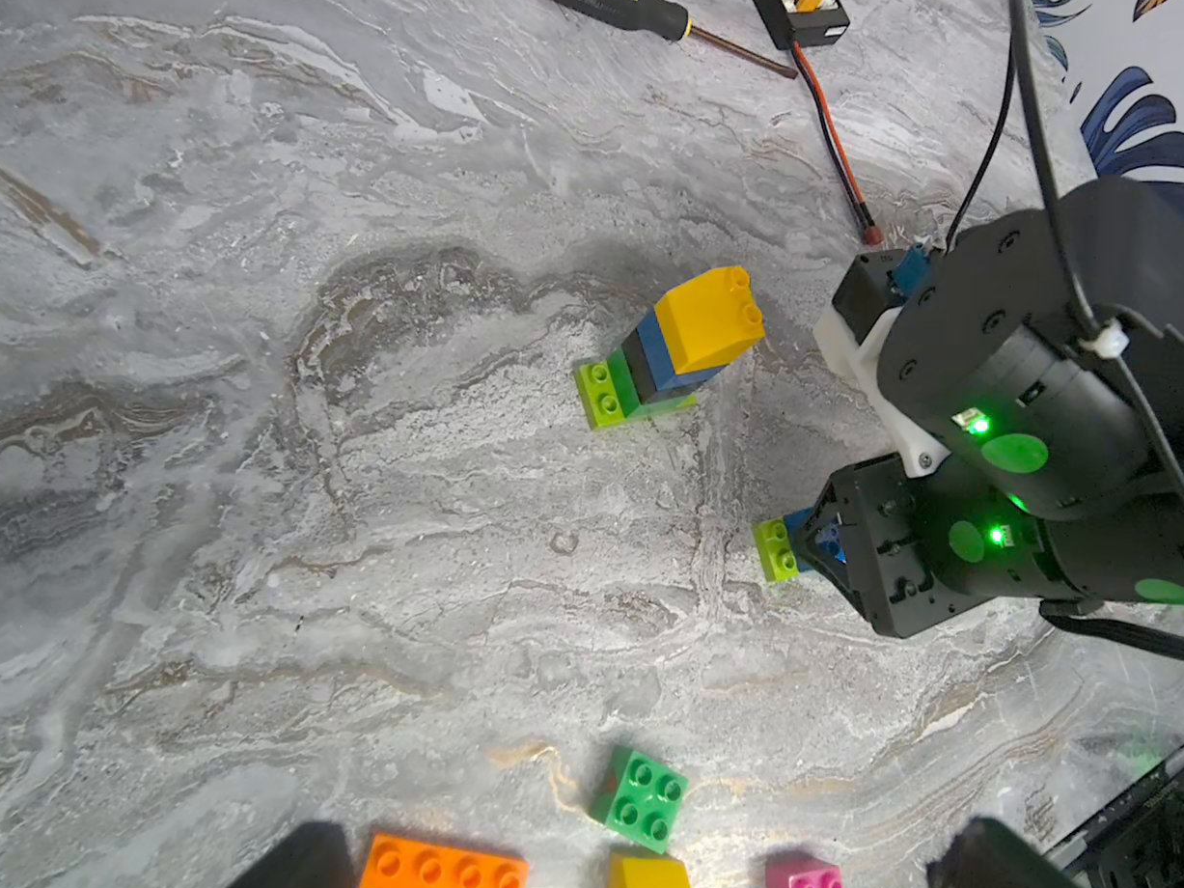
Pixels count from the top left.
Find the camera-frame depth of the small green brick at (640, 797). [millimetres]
290 mm.

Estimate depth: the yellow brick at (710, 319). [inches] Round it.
11 in.

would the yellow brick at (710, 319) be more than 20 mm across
Yes.

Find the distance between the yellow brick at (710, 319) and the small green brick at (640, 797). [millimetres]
200 mm.

